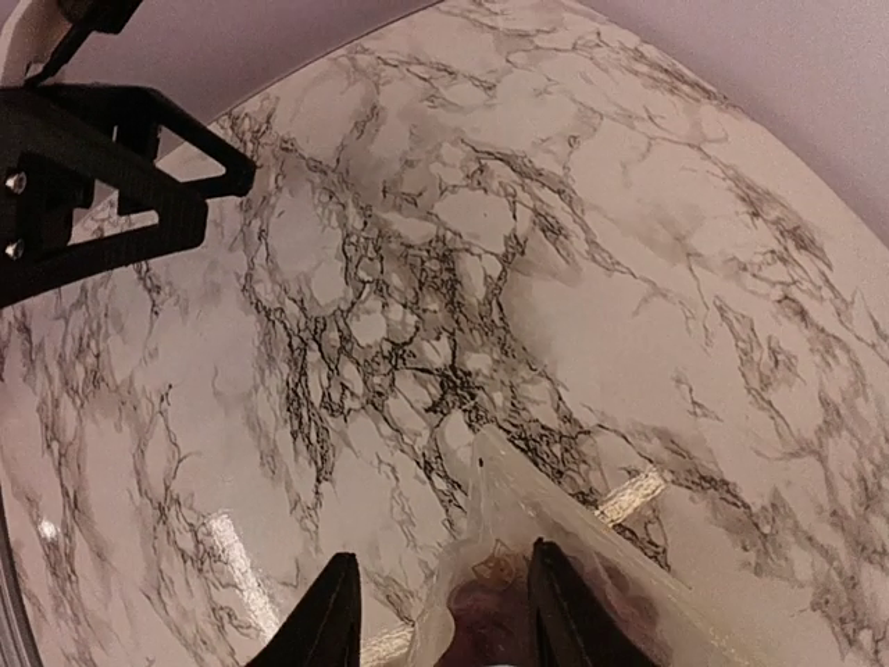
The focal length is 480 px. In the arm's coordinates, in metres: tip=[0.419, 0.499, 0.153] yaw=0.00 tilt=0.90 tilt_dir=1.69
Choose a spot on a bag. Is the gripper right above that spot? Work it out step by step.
Bag: at (502, 493)
Where the gripper would land: (481, 554)
Error right in the image ~ 0.012 m
Error up in the image ~ 0.030 m
Image right, in the arm's axes = (cos(yaw), sin(yaw)) = (cos(0.00), sin(0.00)) = (1.000, 0.000)
Image up, in the arm's axes = (-sin(yaw), cos(yaw)) = (0.000, 1.000)
Move = error right * image right + error up * image up = 0.012 * (1.000, 0.000) + 0.030 * (0.000, 1.000) = (0.012, 0.030) m
Target = tip + move = (0.419, 0.499) + (0.012, 0.030) = (0.431, 0.529) m
Length of the move = sqrt(0.012**2 + 0.030**2) = 0.032 m
Lined up (within 0.02 m)? 0.032 >= 0.02, so no
